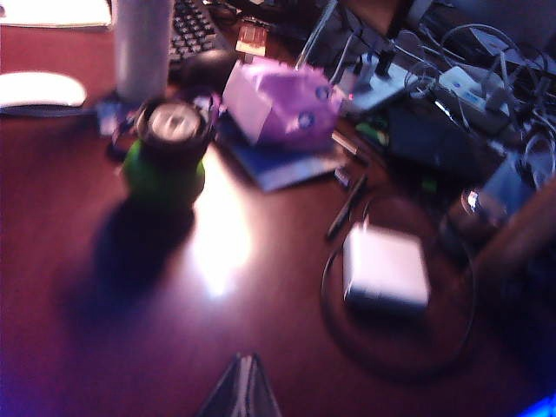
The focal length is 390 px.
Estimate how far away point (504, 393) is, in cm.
36.7
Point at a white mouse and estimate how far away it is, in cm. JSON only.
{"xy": [22, 89], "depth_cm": 46.7}
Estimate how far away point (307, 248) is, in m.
0.430
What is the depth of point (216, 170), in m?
0.481
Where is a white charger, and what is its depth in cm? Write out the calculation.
Position in the image: (385, 269)
Edge pixels: (343, 262), (427, 277)
Size in the image = sqrt((427 - 343)^2 + (277 - 262)^2) = 85 px
Real size: about 8.6 cm
Depth = focal length * real size / size in the image = 390 * 8.6 / 85 = 39.5 cm
